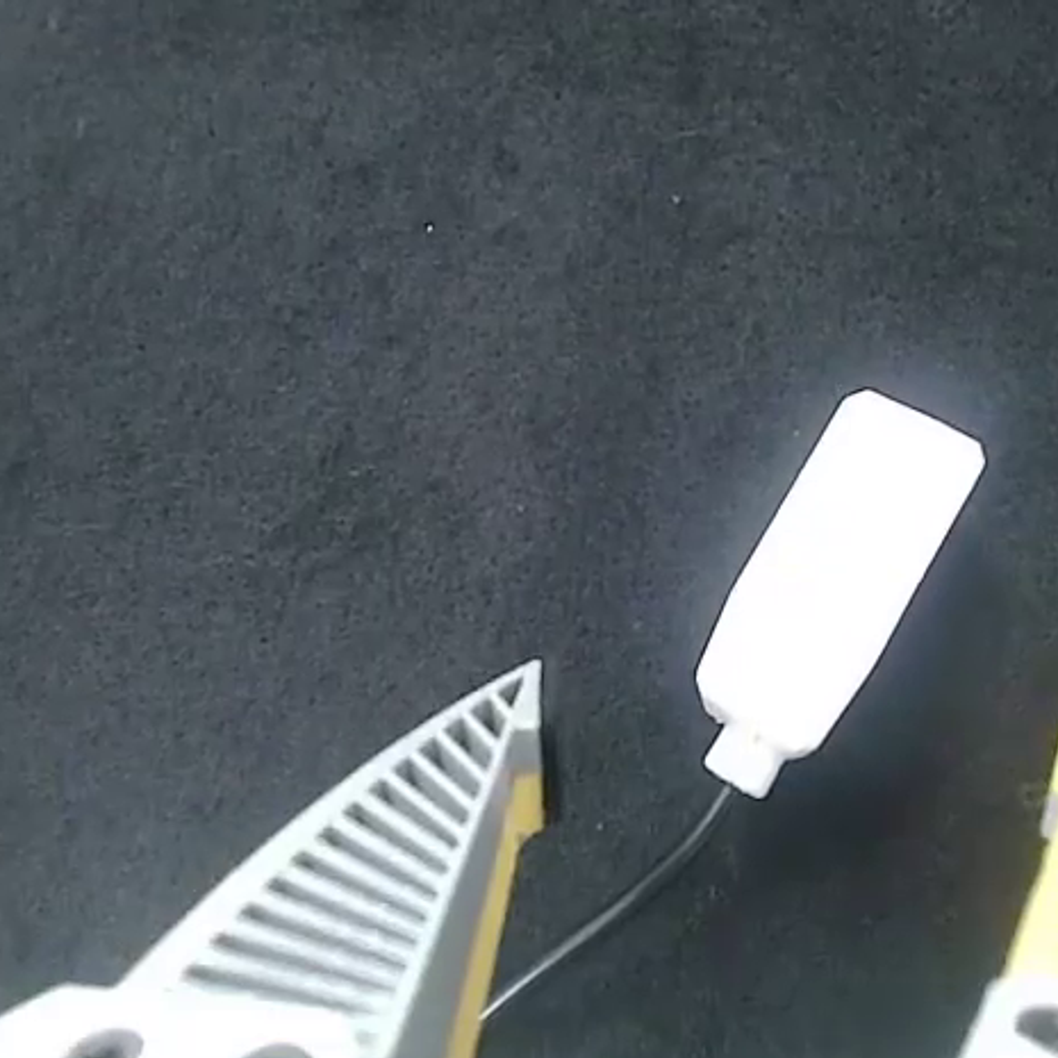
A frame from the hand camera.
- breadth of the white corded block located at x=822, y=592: 2.0 centimeters
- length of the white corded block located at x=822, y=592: 5.5 centimeters
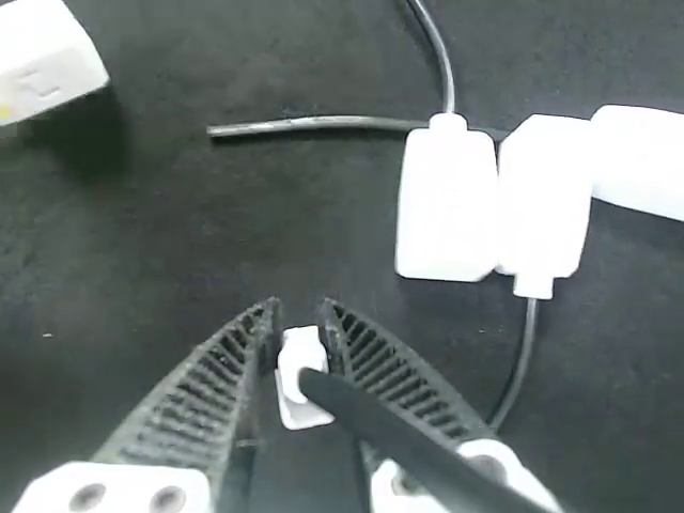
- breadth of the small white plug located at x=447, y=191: 3.1 centimeters
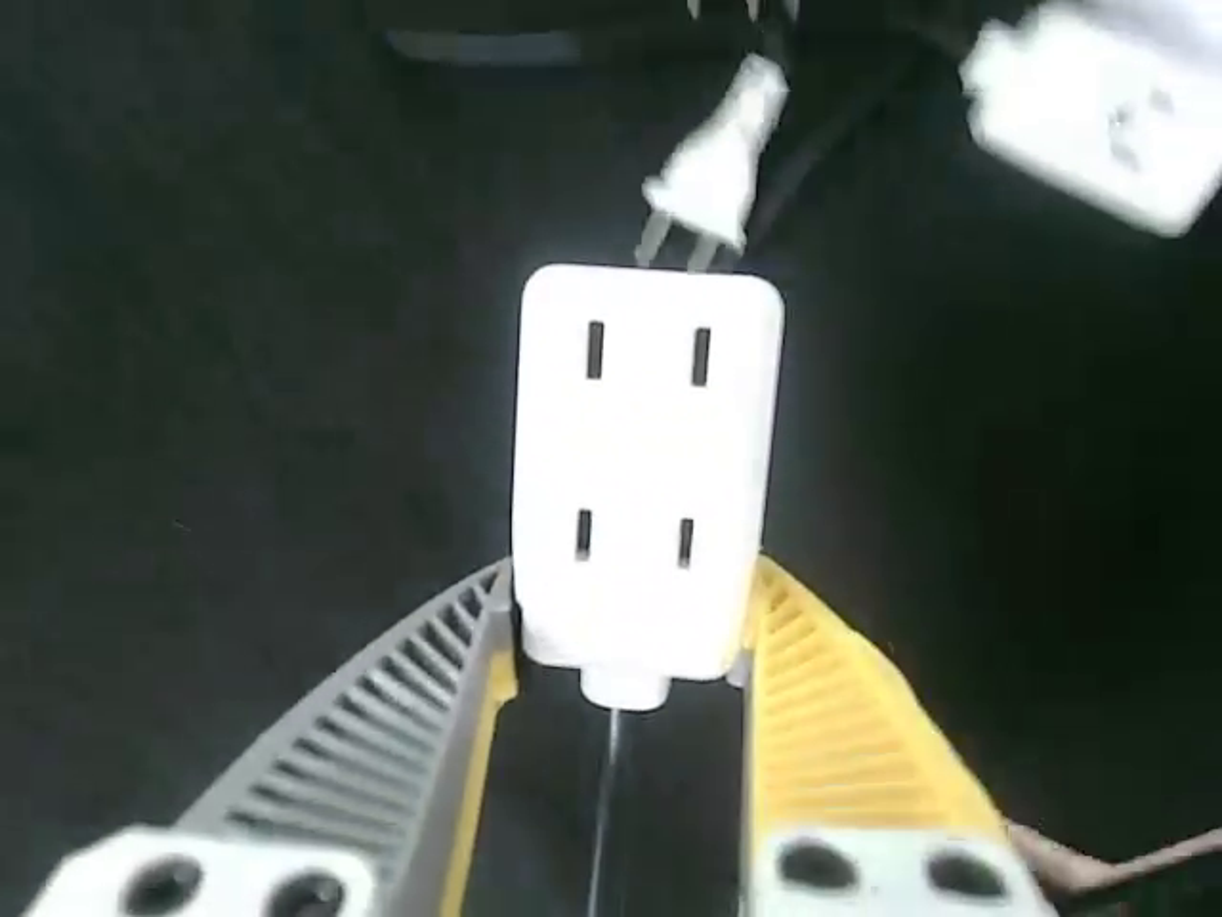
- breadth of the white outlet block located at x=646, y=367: 3.1 centimeters
